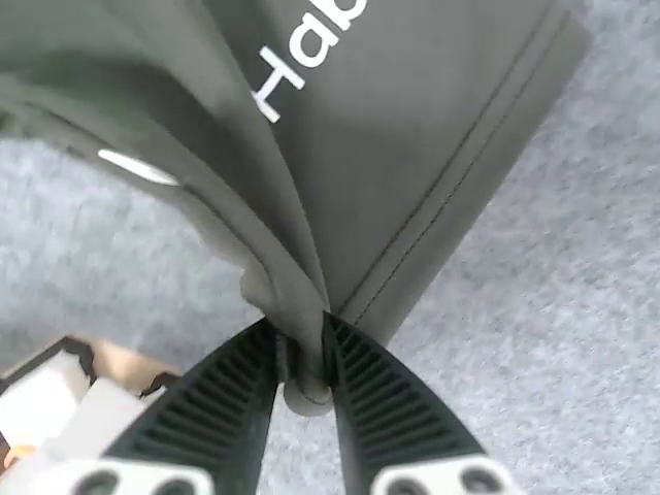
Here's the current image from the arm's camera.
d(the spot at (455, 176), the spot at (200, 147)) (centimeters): 9
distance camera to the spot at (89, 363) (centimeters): 25
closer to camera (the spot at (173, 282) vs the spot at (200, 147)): spot at (200, 147)
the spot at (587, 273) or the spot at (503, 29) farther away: spot at (587, 273)
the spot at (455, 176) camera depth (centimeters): 17
